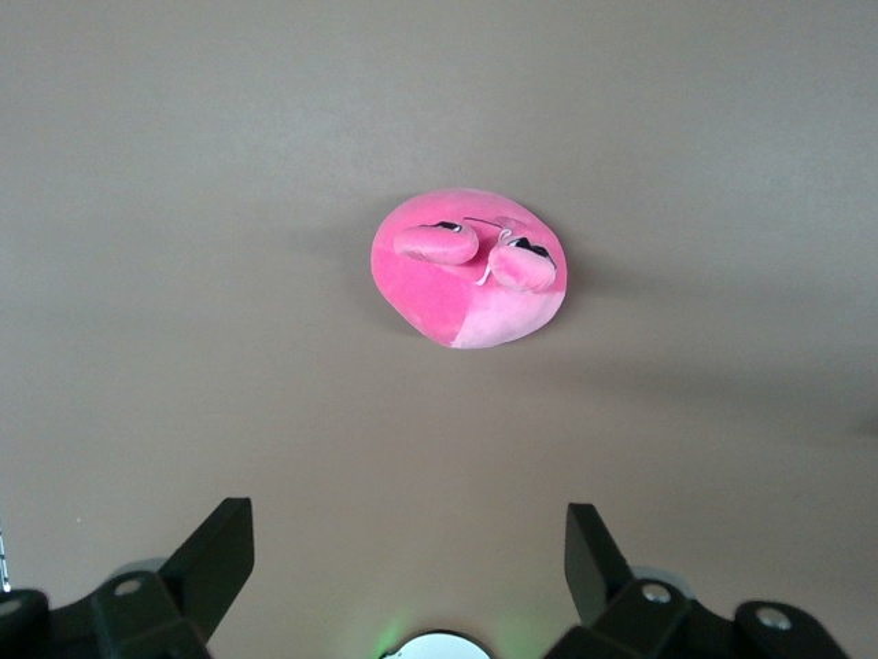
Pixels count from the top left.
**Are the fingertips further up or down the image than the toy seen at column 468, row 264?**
In the image, the fingertips appear further down.

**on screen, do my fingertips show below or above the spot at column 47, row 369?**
The fingertips appear below the spot at column 47, row 369 in the photo.

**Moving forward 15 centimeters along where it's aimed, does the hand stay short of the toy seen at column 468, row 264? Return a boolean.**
true

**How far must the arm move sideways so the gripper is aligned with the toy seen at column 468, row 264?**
It's 3.0 centimeters right.

